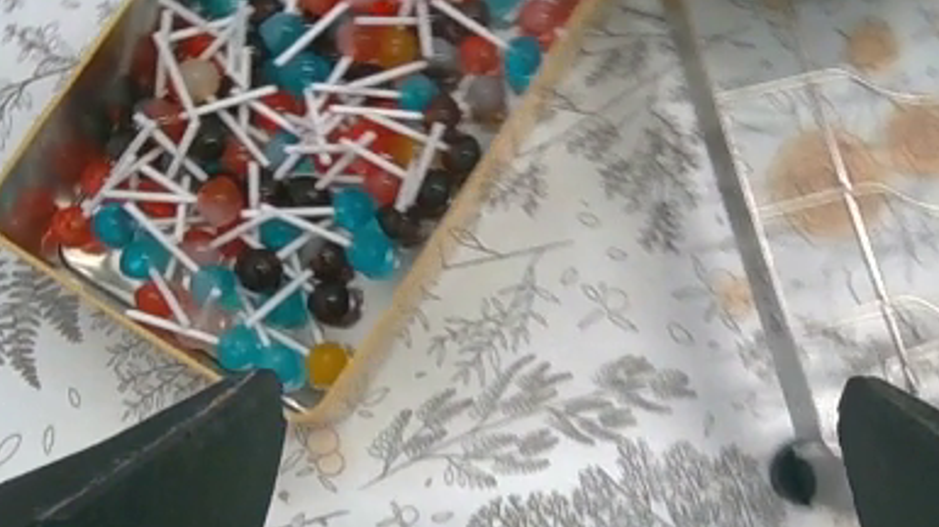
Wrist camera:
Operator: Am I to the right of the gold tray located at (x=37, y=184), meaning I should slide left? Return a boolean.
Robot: true
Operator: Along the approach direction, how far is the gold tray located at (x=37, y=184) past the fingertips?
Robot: approximately 12.2 centimeters
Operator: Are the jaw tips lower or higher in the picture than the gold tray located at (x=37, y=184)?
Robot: lower
